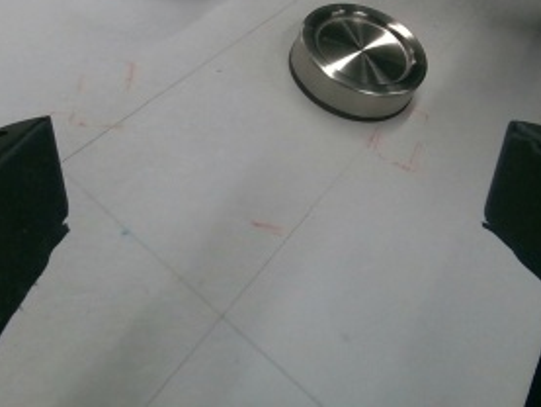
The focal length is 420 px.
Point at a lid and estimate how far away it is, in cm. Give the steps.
Position in the image: (360, 59)
Edges: (300, 33), (415, 91)
Apparent size = sqrt((415 - 300)**2 + (91 - 33)**2) = 129 px
Real size ~ 6.6 cm
Depth = focal length * real size / apparent size = 420 * 6.6 / 129 = 21.5 cm
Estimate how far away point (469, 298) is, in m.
0.18
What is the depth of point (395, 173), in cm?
20.6
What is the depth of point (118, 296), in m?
0.15
